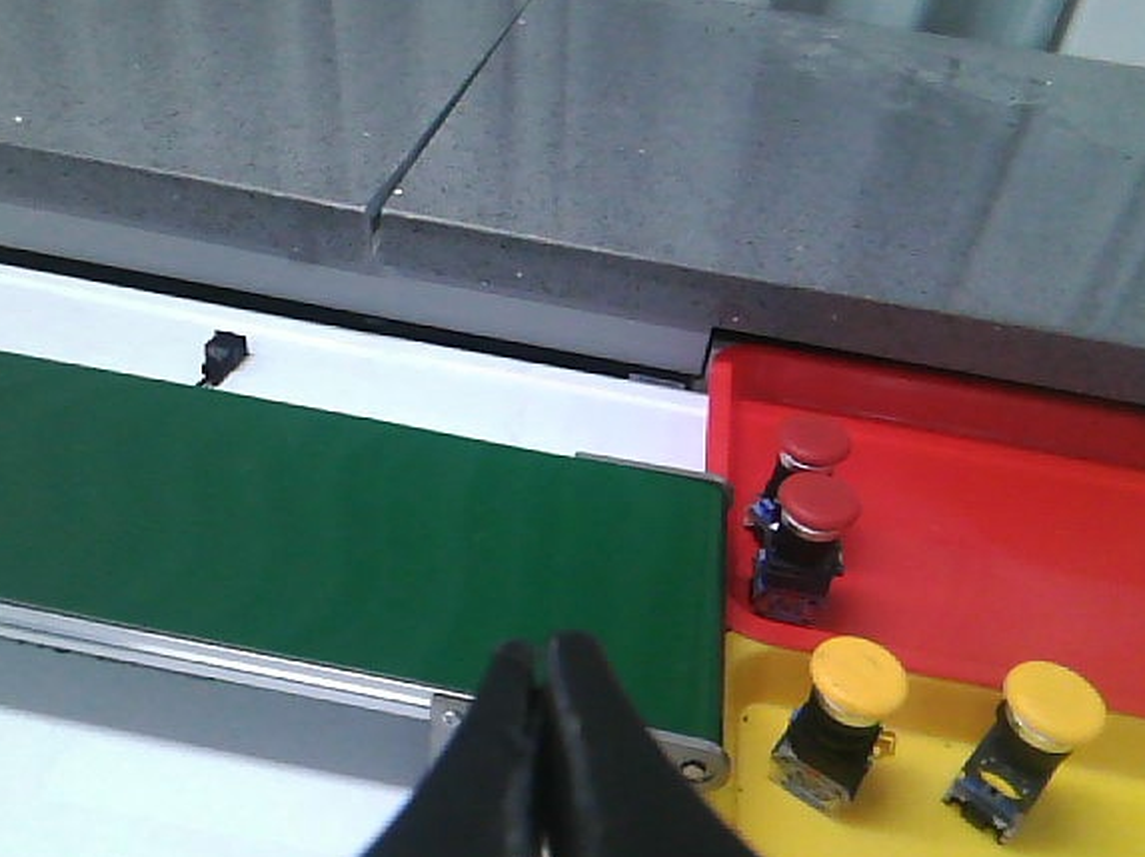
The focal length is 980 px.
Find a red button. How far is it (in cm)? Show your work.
Position in the image: (820, 504)
Edges: (779, 489), (857, 515)
Apparent size = √((857 - 779)² + (515 - 489)²) = 82 px
Actual size ≈ 3.7 cm
Depth = focal length · actual size / apparent size = 980 · 3.7 / 82 = 44.2 cm
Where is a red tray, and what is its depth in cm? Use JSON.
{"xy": [1016, 538], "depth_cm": 57.1}
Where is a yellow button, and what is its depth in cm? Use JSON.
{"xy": [856, 674], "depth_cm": 38.5}
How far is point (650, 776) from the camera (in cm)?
8.2
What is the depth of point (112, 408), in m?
0.48
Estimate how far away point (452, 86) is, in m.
0.79
